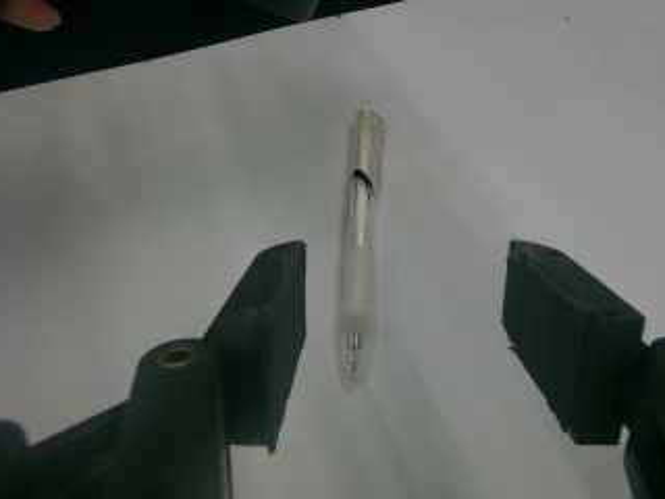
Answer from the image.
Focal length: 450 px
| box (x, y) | Box not visible |
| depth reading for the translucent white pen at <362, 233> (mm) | 201 |
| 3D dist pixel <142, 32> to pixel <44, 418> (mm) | 250 |
